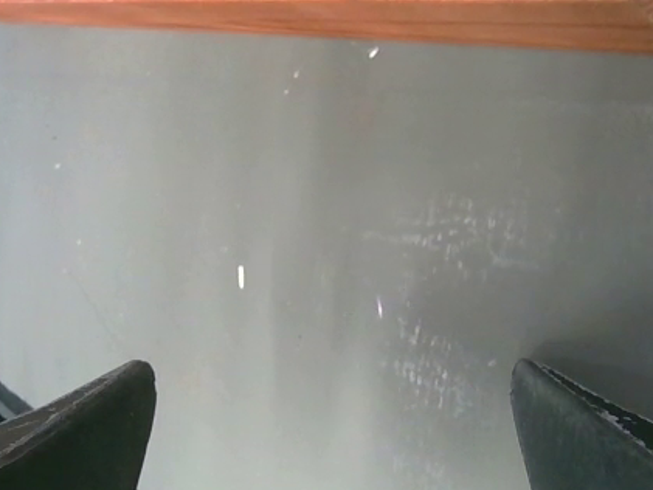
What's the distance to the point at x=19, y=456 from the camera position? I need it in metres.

I'd say 0.086 metres.

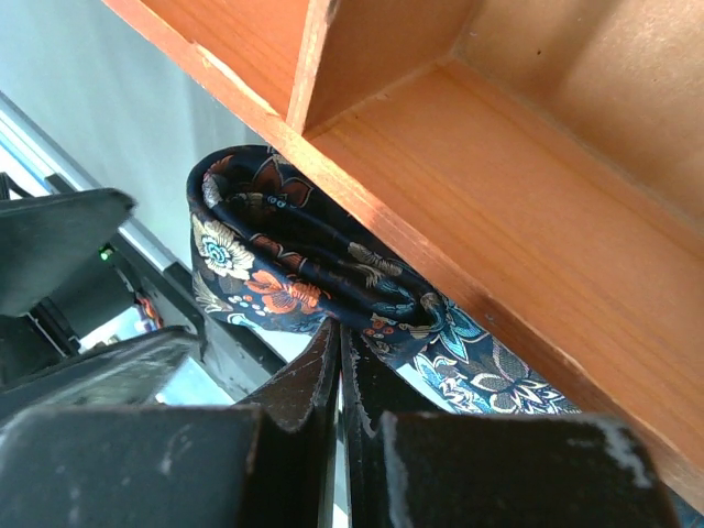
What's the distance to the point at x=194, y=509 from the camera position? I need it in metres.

I'd say 0.029 metres.

